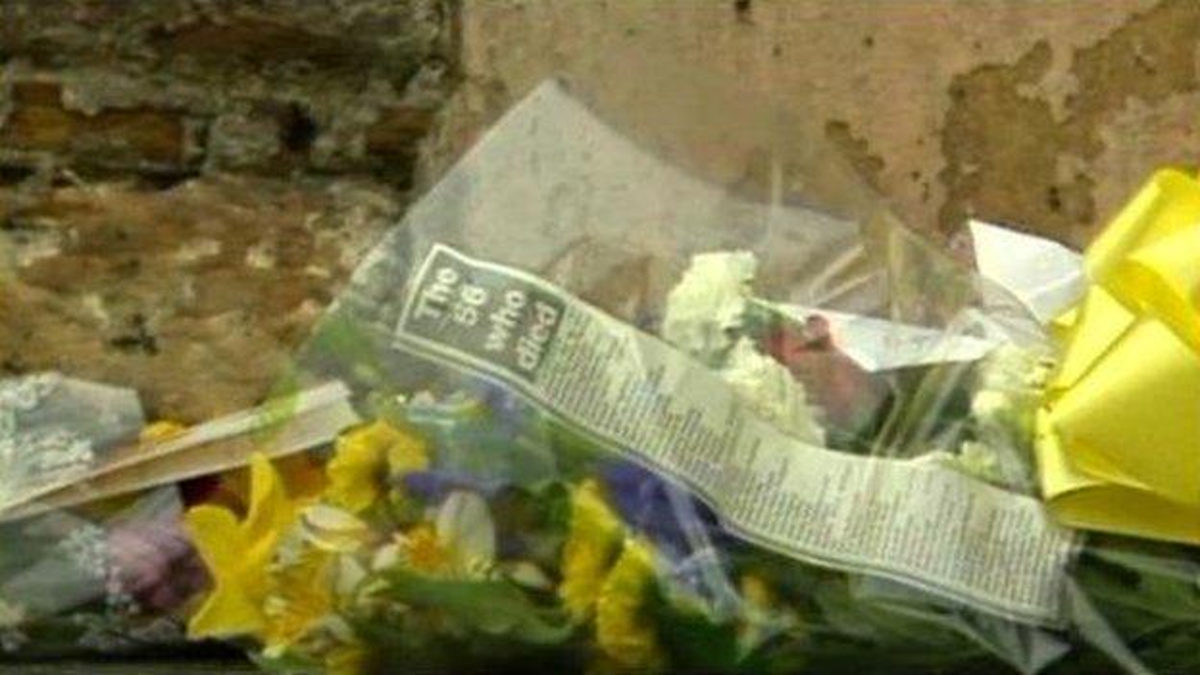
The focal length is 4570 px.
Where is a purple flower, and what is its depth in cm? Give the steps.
Pixel: (664, 510)
Endpoints: (602, 470), (724, 547)
Size in pixels = √((724 − 602)² + (547 − 470)²) = 144 px
True size ≈ 6.3 cm
Depth = focal length × true size ÷ size in pixels = 4570 × 6.3 ÷ 144 = 199.9 cm
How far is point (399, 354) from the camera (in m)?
2.070
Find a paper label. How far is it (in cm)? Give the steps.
Pixel: (737, 447)
Endpoints: (414, 291), (1060, 597)
Size in pixels = √((1060 − 414)² + (597 − 291)²) = 715 px
True size ≈ 31.5 cm
Depth = focal length × true size ÷ size in pixels = 4570 × 31.5 ÷ 715 = 201.3 cm
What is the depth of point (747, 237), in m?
2.154
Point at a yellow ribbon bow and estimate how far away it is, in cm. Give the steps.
Pixel: (1131, 375)
Endpoints: (1112, 529), (1162, 172)
Size in pixels = √((1162 − 1112)² + (529 − 172)²) = 360 px
True size ≈ 15.9 cm
Depth = focal length × true size ÷ size in pixels = 4570 × 15.9 ÷ 360 = 201.8 cm
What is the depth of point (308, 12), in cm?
267.8
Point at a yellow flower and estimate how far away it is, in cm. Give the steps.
Pixel: (241, 554)
Endpoints: (218, 635), (266, 458)
Size in pixels = √((266 − 218)² + (635 − 458)²) = 183 px
True size ≈ 8.4 cm
Depth = focal length × true size ÷ size in pixels = 4570 × 8.4 ÷ 183 = 209.8 cm
